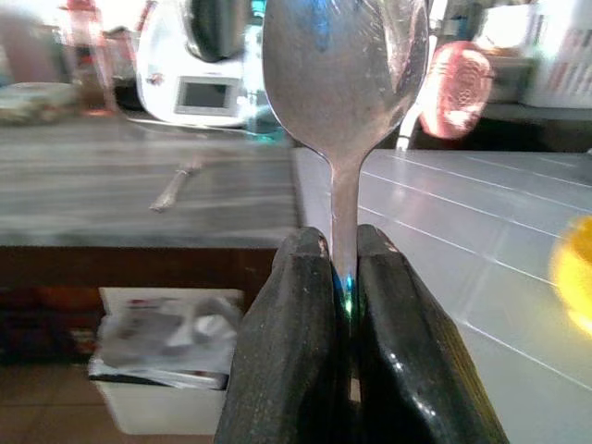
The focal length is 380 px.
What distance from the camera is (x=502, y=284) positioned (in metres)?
0.313

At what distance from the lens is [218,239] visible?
1.254 feet

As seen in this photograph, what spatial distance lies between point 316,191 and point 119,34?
0.685m

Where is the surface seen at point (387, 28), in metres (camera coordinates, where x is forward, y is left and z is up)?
(0.102, -0.025, 0.051)

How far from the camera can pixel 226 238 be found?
38.2 centimetres

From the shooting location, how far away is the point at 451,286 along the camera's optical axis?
0.309 m

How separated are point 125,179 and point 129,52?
538mm

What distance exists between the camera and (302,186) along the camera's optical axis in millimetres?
504

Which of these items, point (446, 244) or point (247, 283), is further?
point (247, 283)

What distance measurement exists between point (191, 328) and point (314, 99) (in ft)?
2.815

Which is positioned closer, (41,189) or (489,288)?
(489,288)

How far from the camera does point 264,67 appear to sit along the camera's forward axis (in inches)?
4.35

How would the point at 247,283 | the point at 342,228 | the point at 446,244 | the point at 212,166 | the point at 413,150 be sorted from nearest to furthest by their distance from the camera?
the point at 342,228
the point at 446,244
the point at 247,283
the point at 212,166
the point at 413,150

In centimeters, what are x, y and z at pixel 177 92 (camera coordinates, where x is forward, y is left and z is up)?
(72.4, 22.9, 23.7)

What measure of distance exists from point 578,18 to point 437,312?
757 mm

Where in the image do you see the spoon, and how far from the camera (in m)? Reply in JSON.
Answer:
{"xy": [344, 84], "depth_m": 0.104}

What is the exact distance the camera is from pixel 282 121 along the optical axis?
110 mm

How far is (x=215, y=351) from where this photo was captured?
2.724ft
